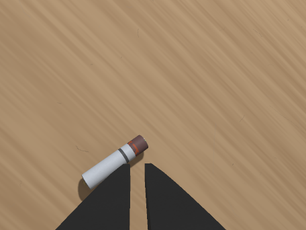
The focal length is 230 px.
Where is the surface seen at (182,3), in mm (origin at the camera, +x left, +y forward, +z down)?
(-24, 183, -89)

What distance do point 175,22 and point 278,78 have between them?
0.102 metres

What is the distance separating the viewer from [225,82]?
18.5 cm

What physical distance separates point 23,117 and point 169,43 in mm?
114

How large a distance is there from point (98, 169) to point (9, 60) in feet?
0.287

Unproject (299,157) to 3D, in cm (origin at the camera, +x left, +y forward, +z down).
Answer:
(-11.9, 19.8, 3.5)

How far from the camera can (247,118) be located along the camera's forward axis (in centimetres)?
18.7

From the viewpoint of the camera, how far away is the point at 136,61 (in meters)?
0.164

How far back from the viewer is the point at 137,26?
0.168 metres

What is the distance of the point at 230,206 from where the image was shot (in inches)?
6.80

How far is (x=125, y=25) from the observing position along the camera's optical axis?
0.165 meters

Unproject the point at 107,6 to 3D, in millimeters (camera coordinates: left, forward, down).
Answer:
(33, 162, -78)

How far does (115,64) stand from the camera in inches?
6.24

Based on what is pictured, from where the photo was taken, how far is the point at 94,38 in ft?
0.512

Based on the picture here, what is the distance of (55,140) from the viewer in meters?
0.140
